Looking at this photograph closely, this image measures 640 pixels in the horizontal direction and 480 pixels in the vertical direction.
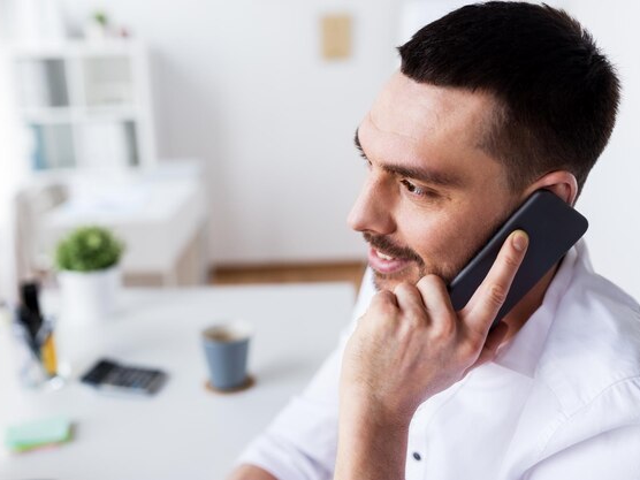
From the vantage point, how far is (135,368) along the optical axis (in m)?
1.31

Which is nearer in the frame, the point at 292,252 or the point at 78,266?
the point at 78,266

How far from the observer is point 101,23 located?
337 cm

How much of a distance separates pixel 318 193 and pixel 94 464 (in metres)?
3.09

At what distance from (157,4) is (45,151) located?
1.08 meters

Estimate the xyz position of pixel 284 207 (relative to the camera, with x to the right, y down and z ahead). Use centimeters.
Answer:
(-23, -21, 404)

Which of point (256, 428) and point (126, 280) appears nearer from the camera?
point (256, 428)

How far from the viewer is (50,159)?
3.47 meters

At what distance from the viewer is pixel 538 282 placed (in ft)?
2.83

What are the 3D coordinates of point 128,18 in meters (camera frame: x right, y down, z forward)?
(-1.14, -1.31, 3.65)

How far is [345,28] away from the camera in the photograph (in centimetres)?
371

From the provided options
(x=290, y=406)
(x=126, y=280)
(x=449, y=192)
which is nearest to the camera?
(x=449, y=192)

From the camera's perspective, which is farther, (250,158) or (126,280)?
(250,158)

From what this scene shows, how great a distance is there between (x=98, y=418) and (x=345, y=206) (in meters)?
3.01

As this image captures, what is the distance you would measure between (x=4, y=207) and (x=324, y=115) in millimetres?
1949

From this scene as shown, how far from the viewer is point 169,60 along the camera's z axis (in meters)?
3.72

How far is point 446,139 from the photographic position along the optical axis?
803mm

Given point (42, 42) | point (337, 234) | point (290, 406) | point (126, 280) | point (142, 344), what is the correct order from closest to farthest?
1. point (290, 406)
2. point (142, 344)
3. point (126, 280)
4. point (42, 42)
5. point (337, 234)

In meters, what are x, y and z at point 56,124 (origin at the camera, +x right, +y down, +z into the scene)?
(-1.47, -0.64, 3.43)

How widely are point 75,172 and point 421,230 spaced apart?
10.0 ft

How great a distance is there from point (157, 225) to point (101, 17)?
1558mm

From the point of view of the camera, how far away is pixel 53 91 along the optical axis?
3385mm

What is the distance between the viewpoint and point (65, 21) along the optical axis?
11.8 ft
